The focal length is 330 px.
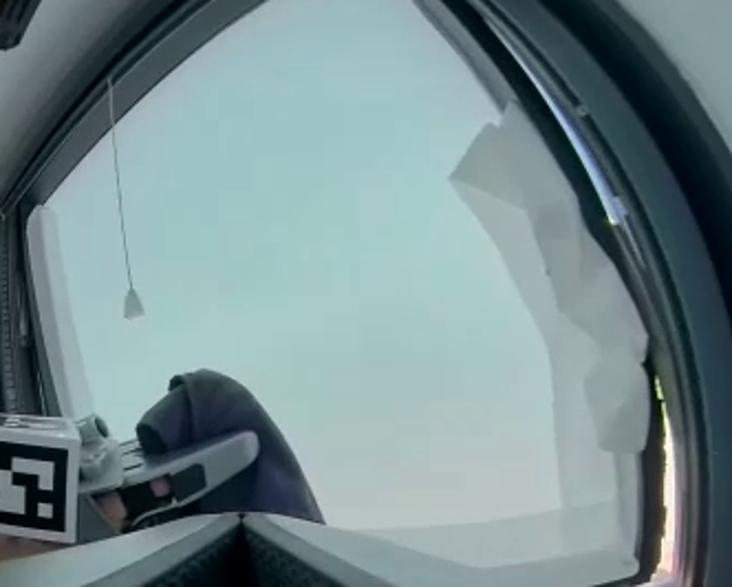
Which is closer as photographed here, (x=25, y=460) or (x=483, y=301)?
(x=25, y=460)

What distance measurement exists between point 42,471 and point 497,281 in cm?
38.1

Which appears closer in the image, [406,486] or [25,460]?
[25,460]

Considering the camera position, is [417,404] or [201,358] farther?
[201,358]

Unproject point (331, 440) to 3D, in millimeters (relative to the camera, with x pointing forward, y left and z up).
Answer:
(354, 32, -164)

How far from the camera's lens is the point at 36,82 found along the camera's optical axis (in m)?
0.363

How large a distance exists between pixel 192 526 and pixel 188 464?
0.444 feet

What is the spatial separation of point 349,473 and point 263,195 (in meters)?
0.347

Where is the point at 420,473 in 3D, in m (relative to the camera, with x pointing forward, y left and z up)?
(0.322, -0.064, -0.180)

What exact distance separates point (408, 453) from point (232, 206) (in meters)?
0.363

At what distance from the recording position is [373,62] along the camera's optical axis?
1.238ft

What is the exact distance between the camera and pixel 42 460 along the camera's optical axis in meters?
0.109

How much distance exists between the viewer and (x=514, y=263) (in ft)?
0.994

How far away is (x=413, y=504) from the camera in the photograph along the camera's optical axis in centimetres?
31.8

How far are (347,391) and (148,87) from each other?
56.6cm

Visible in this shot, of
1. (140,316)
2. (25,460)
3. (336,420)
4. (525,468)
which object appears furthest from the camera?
(140,316)

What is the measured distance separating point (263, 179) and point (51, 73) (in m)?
0.459

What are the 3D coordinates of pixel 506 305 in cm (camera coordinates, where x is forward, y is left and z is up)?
(31.9, -13.0, -0.8)

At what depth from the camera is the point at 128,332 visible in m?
0.430

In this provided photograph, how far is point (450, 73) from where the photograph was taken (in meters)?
0.352

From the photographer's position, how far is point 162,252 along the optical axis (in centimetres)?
43.0

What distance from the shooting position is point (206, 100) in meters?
0.431

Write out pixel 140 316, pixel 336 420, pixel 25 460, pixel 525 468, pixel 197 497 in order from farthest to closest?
1. pixel 140 316
2. pixel 336 420
3. pixel 525 468
4. pixel 197 497
5. pixel 25 460
